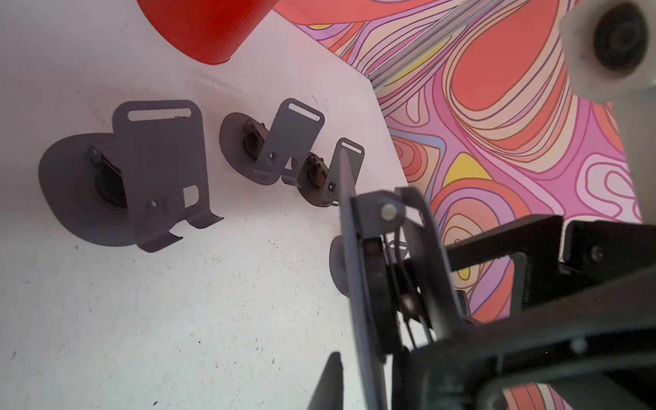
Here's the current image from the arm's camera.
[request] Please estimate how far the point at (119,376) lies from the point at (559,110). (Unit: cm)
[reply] My estimate is 77.8 cm.
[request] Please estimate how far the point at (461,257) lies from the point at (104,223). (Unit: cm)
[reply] My estimate is 23.3 cm.
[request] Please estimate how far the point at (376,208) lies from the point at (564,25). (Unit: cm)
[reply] My estimate is 9.4 cm.
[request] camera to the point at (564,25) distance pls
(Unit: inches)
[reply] 3.8 in or so.
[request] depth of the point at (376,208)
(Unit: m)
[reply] It's about 0.083 m away.
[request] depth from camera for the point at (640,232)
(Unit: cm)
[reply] About 9.2 cm.
